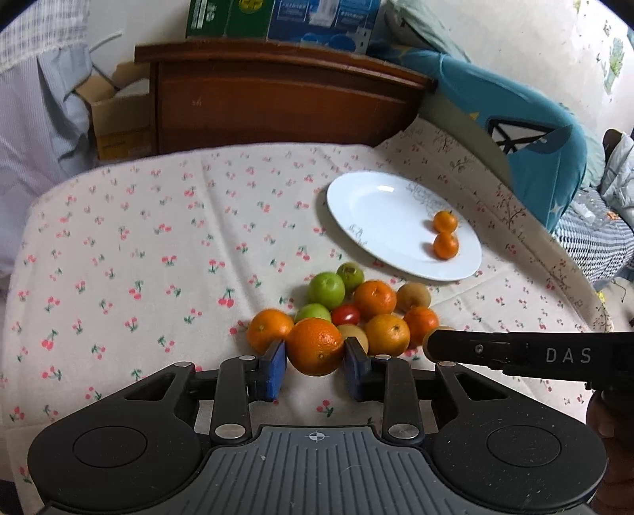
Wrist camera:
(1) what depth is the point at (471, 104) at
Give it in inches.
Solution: 14.4
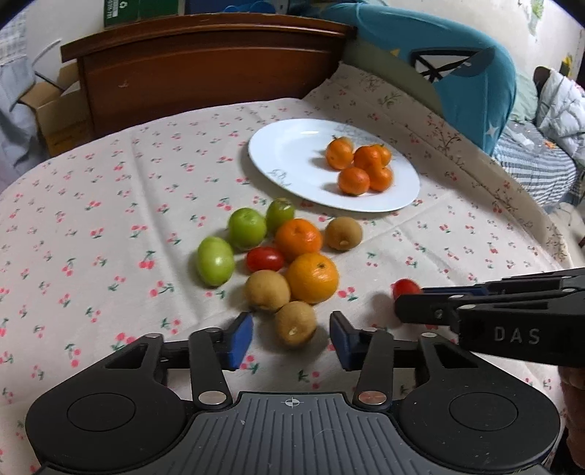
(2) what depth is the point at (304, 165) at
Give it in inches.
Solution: 11.6
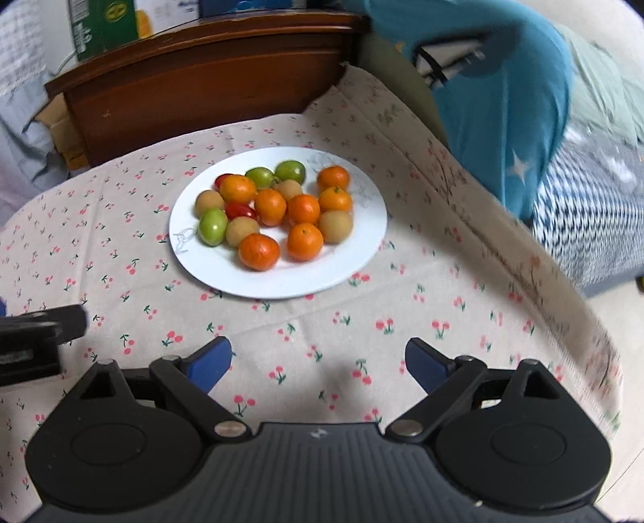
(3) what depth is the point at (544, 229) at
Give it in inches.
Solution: 9.4
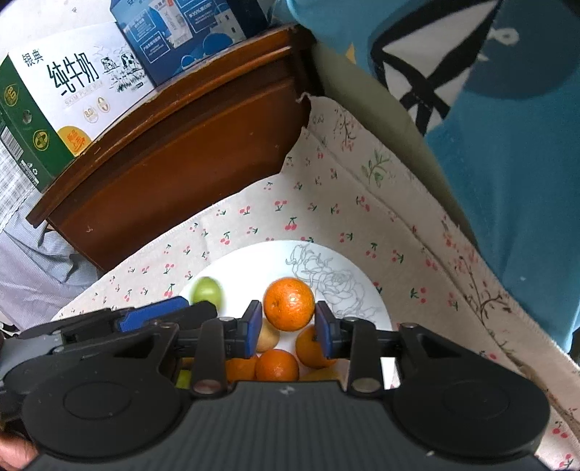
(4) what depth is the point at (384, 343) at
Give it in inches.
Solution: 3.4
